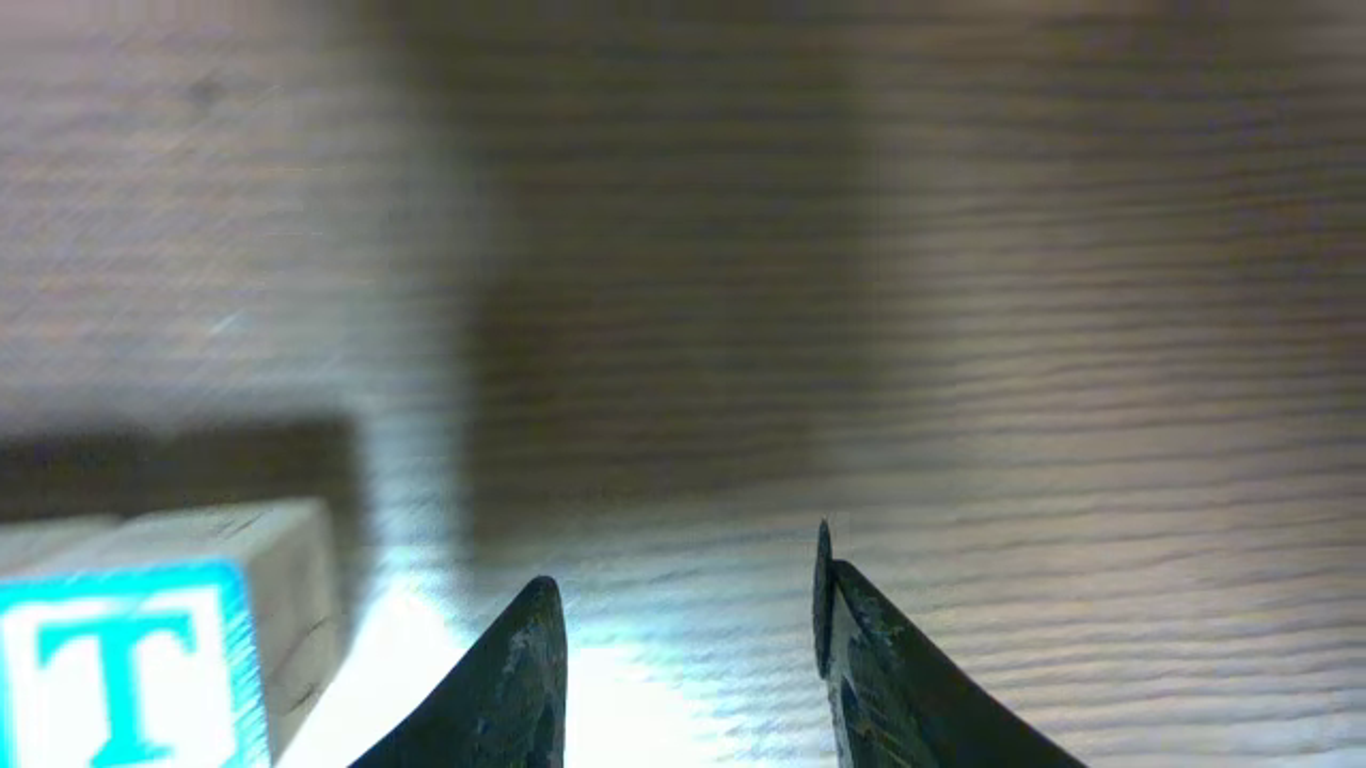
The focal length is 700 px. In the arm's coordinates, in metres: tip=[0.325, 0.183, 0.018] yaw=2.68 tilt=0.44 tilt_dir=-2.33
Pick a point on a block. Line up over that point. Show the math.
Block: pixel (173, 643)
Spot straight below the gripper: (655, 577)
Gap right in the image ≈ -0.061 m
Gap up in the image ≈ 0.003 m
Image right, in the arm's axes = (cos(yaw), sin(yaw)) = (cos(2.68), sin(2.68)) = (-0.895, 0.445)
Image up, in the arm's axes = (-sin(yaw), cos(yaw)) = (-0.445, -0.895)
Move = gap right × image right + gap up × image up = -0.061 × (-0.895, 0.445) + 0.003 × (-0.445, -0.895) = (0.053, -0.030) m
New position = tip + move = (0.325, 0.183) + (0.053, -0.030) = (0.378, 0.153) m
Distance to move = √(0.053² + (-0.030)²) = 0.061 m
Lined up already (within 0.02 m)? 0.061 ≥ 0.02, so no
